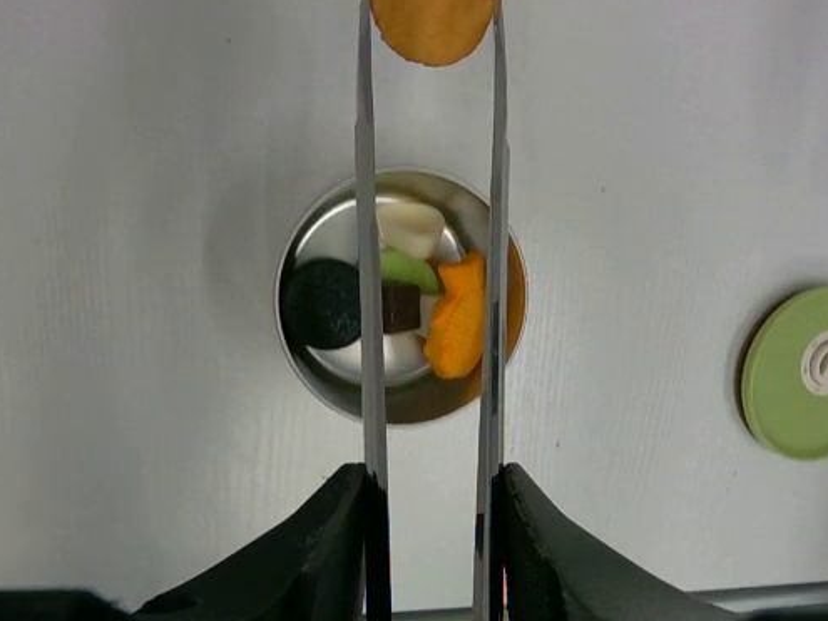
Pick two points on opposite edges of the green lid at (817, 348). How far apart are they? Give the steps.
True size ≈ 11.5 cm
Endpoints: (817, 288), (817, 457)
Size in pixels = 457 - 288 = 169 px
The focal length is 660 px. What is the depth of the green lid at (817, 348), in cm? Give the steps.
Depth = focal length × true size / size in pixels = 660 × 11.5 / 169 = 44.9 cm
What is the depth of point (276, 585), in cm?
8.1
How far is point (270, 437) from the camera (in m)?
0.352
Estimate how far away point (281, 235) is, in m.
0.331
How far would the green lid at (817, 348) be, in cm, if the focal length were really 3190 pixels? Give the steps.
Depth = focal length × true size / size in pixels = 3190 × 11.5 / 169 = 217.1 cm
